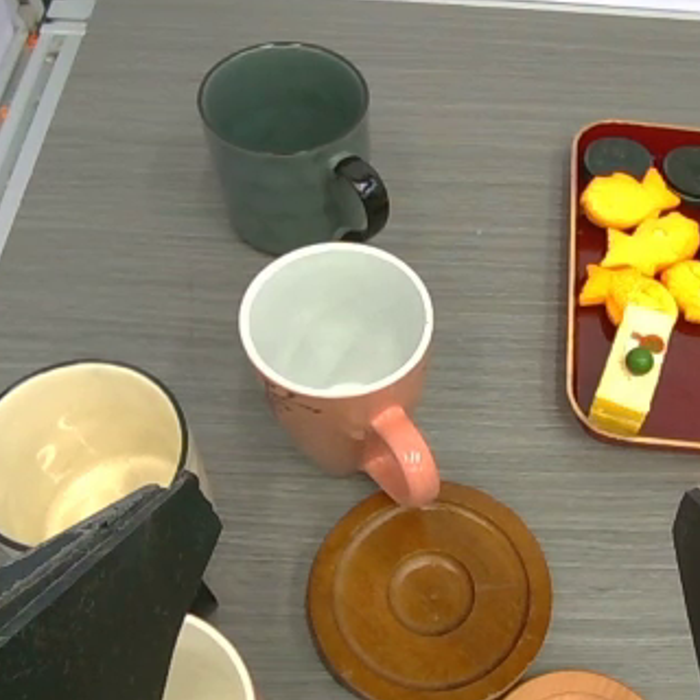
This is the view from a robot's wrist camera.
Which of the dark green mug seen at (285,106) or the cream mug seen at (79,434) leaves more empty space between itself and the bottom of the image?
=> the dark green mug
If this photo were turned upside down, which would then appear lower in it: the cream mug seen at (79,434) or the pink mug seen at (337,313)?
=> the pink mug
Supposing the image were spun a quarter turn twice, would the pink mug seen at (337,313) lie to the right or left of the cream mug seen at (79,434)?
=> left
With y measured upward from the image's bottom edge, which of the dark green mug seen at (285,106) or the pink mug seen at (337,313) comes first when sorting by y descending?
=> the dark green mug
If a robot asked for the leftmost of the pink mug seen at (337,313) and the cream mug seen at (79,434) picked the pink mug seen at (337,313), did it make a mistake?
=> yes
